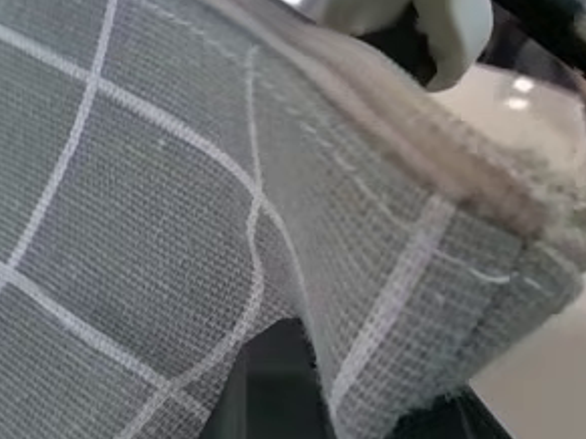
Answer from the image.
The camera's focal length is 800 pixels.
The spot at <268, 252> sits 9.4 cm from the camera.
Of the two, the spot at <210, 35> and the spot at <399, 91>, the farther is the spot at <210, 35>.
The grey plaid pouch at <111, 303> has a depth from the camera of 10.9 cm.
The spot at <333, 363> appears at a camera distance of 6.9 cm.
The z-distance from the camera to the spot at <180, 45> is 11.0 cm.
